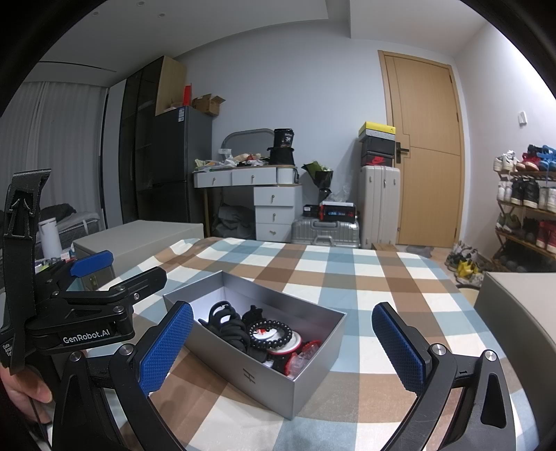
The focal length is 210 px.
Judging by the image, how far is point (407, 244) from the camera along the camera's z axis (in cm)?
196.8

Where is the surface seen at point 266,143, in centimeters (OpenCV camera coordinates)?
(-17.4, -97.1, 196.9)

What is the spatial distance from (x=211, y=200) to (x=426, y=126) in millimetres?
2368

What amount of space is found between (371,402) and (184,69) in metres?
3.281

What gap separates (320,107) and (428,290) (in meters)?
2.033

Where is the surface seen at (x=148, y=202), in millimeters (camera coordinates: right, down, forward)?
(-1560, -445, 2099)

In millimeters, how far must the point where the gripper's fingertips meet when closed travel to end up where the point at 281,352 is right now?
103

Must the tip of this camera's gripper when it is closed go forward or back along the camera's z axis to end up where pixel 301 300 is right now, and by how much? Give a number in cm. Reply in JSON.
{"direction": "forward", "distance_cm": 9.2}

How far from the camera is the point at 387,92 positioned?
5.188 feet

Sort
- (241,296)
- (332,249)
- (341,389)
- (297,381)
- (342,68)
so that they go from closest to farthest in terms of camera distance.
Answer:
(297,381), (341,389), (241,296), (332,249), (342,68)

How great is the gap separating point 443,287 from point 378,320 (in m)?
0.378

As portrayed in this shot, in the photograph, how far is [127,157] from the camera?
2.019 m

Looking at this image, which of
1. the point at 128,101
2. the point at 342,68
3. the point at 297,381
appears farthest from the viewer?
the point at 128,101

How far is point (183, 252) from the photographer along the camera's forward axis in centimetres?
54.0

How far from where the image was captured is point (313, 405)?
0.494 feet

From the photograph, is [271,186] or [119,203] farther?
[119,203]

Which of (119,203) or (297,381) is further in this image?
(119,203)

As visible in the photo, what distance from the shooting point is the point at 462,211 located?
1.671 meters

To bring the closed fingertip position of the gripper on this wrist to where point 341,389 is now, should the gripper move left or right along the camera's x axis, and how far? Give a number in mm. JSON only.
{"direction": "right", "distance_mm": 55}

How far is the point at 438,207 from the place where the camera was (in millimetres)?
1772

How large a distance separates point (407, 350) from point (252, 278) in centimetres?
36.8

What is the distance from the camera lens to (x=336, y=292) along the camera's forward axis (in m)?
0.356

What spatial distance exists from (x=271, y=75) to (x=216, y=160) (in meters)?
1.146

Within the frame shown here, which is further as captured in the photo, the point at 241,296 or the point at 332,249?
the point at 332,249

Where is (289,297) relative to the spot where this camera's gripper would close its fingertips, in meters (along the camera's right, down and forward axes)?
(0.006, 0.025, 0.099)

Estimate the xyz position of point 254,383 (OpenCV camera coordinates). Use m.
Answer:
(-0.024, 0.116, 0.147)

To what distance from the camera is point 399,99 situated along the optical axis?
156.8cm
